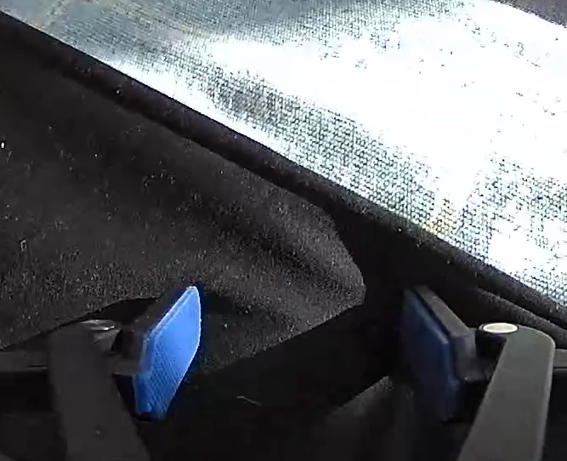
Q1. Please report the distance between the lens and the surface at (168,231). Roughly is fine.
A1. About 15 centimetres

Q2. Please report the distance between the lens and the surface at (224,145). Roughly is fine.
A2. About 15 centimetres

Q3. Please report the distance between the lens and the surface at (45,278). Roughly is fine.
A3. About 15 centimetres

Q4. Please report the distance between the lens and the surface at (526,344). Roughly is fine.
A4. About 9 centimetres

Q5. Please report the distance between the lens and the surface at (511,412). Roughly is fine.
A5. About 7 centimetres

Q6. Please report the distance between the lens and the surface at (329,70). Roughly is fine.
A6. About 17 centimetres

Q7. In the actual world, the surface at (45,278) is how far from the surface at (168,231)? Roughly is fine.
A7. About 3 centimetres

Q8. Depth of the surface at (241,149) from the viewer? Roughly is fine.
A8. About 15 centimetres

